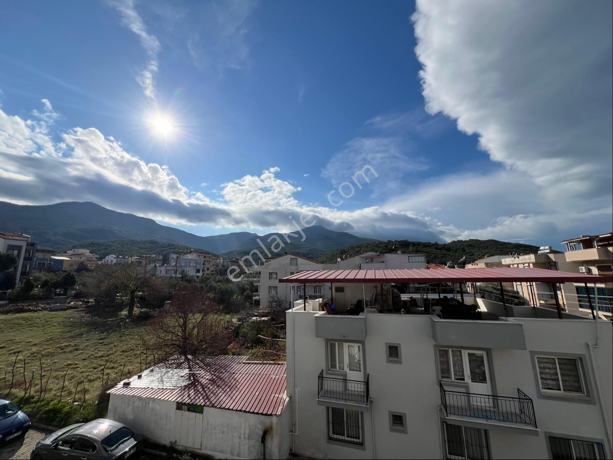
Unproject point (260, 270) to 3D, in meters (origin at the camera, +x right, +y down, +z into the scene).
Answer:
(-7.72, 6.74, 38.81)

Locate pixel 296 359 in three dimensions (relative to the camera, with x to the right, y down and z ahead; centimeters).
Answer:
(-38, 500, 891)

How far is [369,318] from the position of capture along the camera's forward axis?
8234mm

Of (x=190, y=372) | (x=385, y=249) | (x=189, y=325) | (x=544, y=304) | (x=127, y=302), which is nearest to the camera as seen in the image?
(x=190, y=372)

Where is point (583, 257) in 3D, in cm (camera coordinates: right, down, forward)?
(2093, 209, 1750)

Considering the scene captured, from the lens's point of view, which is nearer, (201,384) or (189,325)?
(201,384)

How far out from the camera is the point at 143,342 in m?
19.3

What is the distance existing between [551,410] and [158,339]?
868 inches

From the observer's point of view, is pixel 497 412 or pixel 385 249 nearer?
pixel 497 412

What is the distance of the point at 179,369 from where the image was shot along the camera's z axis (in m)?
12.0

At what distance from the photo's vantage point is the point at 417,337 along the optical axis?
25.5 ft

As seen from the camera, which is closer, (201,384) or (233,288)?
(201,384)

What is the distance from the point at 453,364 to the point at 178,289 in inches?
1273

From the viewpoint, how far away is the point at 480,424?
661cm

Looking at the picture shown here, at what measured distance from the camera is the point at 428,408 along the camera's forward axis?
7.40 m

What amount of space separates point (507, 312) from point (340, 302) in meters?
6.75

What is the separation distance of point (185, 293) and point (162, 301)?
18355 millimetres

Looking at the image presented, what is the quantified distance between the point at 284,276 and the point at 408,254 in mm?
20286

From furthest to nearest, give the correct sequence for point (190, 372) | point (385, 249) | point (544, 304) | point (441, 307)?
1. point (385, 249)
2. point (544, 304)
3. point (190, 372)
4. point (441, 307)

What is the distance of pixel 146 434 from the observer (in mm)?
8852

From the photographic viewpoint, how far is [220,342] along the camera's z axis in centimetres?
1755

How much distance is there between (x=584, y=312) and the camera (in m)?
9.06

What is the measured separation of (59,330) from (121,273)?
12.4m
